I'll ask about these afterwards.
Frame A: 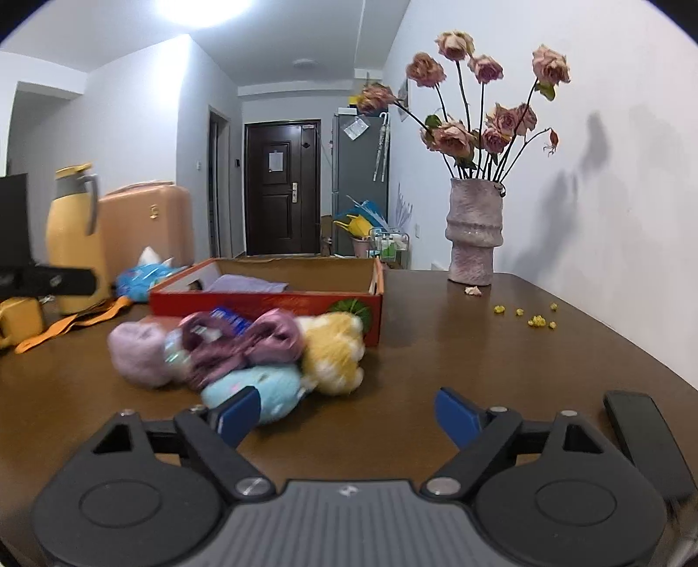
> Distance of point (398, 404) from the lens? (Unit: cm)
around 29.4 cm
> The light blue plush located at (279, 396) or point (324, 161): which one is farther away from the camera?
point (324, 161)
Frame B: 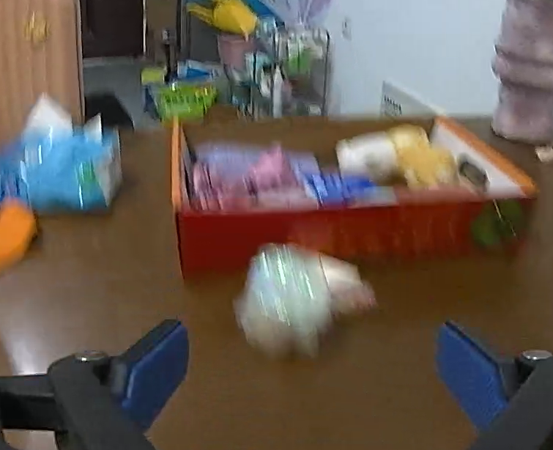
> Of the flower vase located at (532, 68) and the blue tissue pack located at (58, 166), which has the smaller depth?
the blue tissue pack
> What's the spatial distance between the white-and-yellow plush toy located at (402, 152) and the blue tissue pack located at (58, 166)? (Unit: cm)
around 37.4 cm
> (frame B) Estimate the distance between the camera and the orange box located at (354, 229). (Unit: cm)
around 44.5 cm
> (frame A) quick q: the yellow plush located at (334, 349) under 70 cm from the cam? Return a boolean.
true
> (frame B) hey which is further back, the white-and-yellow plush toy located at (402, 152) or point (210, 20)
point (210, 20)
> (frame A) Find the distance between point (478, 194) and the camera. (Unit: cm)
around 61.2 cm
